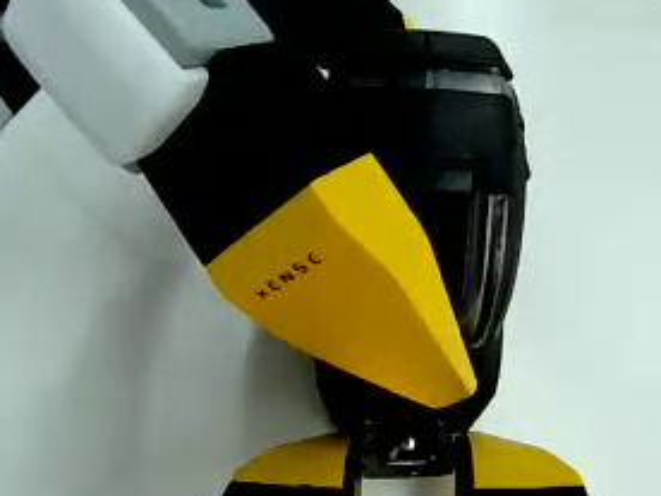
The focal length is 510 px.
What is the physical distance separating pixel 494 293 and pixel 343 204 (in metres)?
0.043

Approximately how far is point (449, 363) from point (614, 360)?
10.4 centimetres

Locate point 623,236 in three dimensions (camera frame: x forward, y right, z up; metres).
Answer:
(0.188, 0.122, 0.002)

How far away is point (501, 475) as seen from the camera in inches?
3.33

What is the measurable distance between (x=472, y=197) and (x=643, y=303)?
12.4 cm

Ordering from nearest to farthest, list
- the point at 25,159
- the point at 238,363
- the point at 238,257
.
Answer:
the point at 238,257 < the point at 238,363 < the point at 25,159

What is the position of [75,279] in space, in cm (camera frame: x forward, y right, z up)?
(18.7, -10.3, -1.5)

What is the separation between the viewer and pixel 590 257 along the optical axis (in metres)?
0.183

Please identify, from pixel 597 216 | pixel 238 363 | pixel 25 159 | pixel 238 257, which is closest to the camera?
pixel 238 257

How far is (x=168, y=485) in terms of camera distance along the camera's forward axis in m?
0.134

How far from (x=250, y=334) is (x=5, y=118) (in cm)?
24.3

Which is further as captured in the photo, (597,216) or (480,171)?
(597,216)

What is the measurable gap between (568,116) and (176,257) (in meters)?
0.213

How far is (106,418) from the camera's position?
0.483 ft

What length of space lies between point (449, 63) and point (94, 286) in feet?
0.519

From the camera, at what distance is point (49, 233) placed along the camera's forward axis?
0.203m

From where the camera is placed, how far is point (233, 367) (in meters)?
0.160

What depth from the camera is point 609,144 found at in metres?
0.230

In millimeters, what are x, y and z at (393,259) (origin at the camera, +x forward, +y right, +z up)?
(73, 9, -2)

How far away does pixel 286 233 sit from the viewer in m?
0.069

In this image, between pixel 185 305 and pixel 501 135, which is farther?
pixel 185 305

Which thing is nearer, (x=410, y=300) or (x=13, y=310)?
(x=410, y=300)

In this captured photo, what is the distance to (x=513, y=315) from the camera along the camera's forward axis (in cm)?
16.8
